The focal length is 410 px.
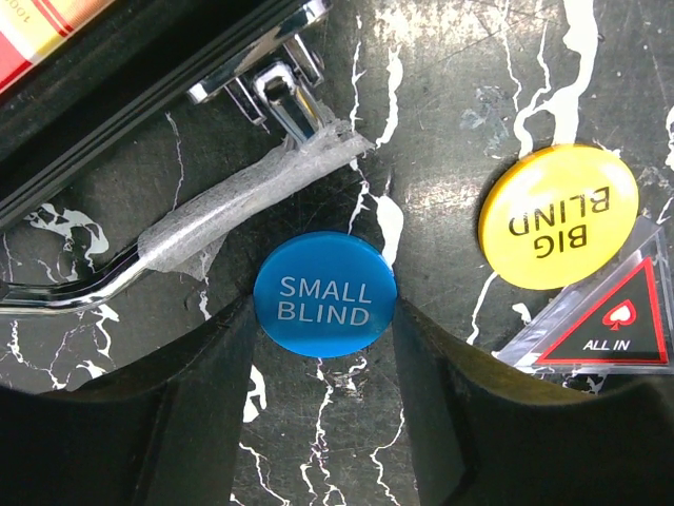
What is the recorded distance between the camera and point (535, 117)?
0.123 m

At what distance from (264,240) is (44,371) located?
0.107 metres

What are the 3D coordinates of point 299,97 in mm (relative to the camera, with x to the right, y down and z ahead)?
(-7, -36, 92)

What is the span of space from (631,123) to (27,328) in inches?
8.56

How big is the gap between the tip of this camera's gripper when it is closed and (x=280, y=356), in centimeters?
3.0

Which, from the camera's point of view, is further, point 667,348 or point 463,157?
point 667,348

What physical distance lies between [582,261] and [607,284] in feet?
0.041

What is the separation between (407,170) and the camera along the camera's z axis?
0.423 feet

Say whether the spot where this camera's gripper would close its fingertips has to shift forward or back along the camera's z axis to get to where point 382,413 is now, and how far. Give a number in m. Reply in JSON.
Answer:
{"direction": "forward", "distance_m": 0.030}

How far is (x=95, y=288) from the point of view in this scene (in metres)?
0.135

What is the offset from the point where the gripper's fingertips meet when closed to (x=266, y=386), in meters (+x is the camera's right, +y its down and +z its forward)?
(-0.024, 0.035, 0.020)

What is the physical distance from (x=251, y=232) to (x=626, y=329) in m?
0.140

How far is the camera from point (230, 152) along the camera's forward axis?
125mm

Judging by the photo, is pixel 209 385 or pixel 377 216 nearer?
pixel 209 385

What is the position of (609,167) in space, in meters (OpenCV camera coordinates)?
(0.086, -0.027, 0.125)

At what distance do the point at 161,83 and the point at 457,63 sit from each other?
0.261 ft

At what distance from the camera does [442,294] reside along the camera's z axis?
0.496ft

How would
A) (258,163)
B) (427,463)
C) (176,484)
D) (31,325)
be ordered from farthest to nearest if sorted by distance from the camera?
(31,325)
(258,163)
(427,463)
(176,484)

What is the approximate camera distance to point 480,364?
0.086m

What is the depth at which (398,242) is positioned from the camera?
14.1 centimetres

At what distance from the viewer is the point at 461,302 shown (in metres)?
0.153

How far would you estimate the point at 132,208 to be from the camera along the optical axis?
0.433ft

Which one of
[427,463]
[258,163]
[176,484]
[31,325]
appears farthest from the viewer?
[31,325]

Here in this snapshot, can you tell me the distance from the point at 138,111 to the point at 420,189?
0.276 feet

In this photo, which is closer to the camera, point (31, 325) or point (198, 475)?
point (198, 475)

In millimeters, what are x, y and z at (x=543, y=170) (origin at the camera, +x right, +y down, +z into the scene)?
(66, -26, 125)

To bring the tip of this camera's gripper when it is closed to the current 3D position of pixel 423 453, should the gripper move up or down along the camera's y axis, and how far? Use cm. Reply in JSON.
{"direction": "down", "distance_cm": 3.0}
